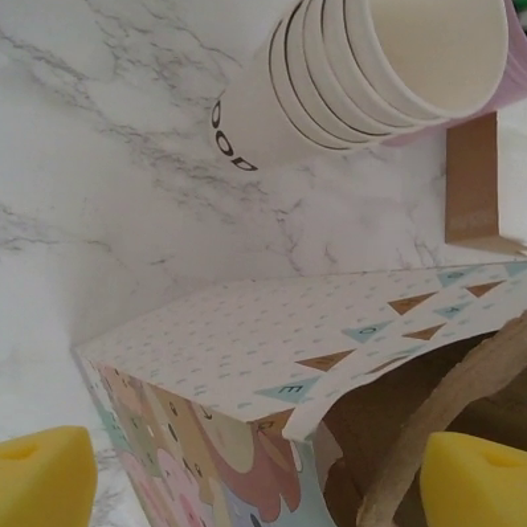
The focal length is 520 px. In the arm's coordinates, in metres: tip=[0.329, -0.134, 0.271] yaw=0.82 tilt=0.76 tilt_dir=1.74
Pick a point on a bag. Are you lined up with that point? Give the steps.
Bag: at (232, 364)
Going straight down, the gripper lands at: (55, 367)
Gap right in the image ≈ 0.025 m
Gap up in the image ≈ 0.013 m
Image right, in the arm's axes = (cos(yaw), sin(yaw)) = (cos(0.82), sin(0.82)) = (0.682, 0.731)
Image up, in the arm's axes = (-sin(yaw), cos(yaw)) = (-0.731, 0.682)
Move = gap right · image right + gap up · image up = 0.025 · (0.682, 0.731) + 0.013 · (-0.731, 0.682) = (0.008, 0.027) m
Target = tip + move = (0.329, -0.134) + (0.008, 0.027) = (0.337, -0.107) m
Distance to move = √(0.008² + 0.027²) = 0.028 m
Lined up (within 0.02 m)? 0.028 ≥ 0.02, so no
